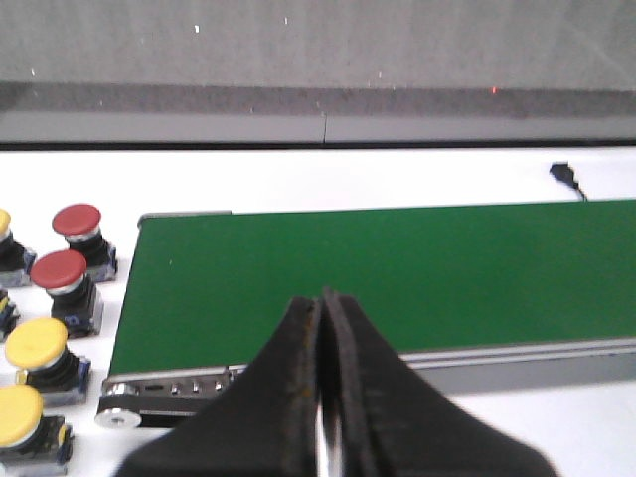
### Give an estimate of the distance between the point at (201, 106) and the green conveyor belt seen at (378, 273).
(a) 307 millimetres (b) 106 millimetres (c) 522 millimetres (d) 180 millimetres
a

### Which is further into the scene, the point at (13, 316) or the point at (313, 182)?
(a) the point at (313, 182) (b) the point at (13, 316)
a

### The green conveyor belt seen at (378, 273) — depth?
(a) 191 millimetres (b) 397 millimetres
b

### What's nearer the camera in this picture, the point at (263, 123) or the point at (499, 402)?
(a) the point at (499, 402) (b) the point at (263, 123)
a

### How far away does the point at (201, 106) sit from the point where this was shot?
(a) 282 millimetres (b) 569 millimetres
b

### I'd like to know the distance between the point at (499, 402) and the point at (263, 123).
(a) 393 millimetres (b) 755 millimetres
a

